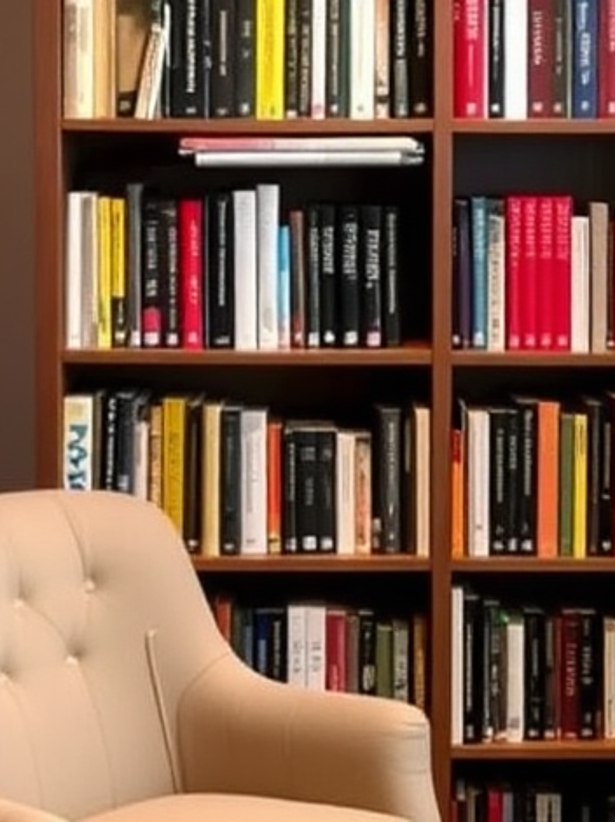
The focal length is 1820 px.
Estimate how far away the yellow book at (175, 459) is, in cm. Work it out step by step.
Endpoints: (184, 399), (181, 537)
Physical size ≈ 24.6 cm
Size in the image = sqrt((184 - 181)^2 + (537 - 399)^2) = 138 px
Distance = focal length * physical size / size in the image = 1820 * 24.6 / 138 = 324.4 cm
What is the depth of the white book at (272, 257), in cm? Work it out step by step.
Endpoints: (271, 184), (274, 350)
Physical size ≈ 29.4 cm
Size in the image = sqrt((274 - 271)^2 + (350 - 184)^2) = 166 px
Distance = focal length * physical size / size in the image = 1820 * 29.4 / 166 = 322.3 cm
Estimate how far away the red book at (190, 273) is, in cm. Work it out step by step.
Endpoints: (190, 198), (190, 350)
Physical size ≈ 27.0 cm
Size in the image = 350 - 198 = 152 px
Distance = focal length * physical size / size in the image = 1820 * 27.0 / 152 = 323.3 cm
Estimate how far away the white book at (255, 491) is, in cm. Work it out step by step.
Endpoints: (254, 410), (253, 556)
Physical size ≈ 26.0 cm
Size in the image = sqrt((254 - 253)^2 + (556 - 410)^2) = 146 px
Distance = focal length * physical size / size in the image = 1820 * 26.0 / 146 = 324.1 cm
